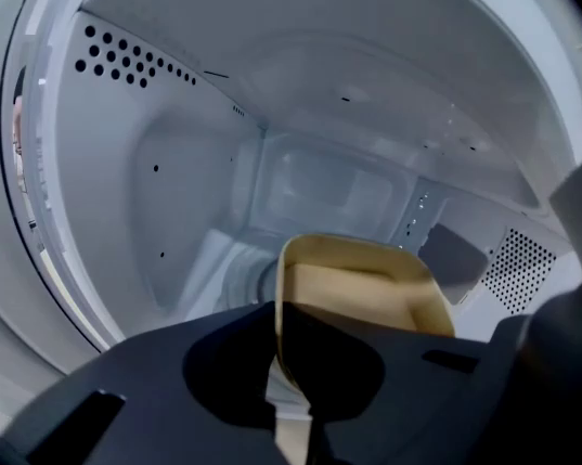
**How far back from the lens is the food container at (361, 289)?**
approximately 15.6 cm

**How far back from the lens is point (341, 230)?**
approximately 29.9 cm

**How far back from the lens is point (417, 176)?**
approximately 24.1 cm

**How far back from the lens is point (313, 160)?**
approximately 24.4 cm

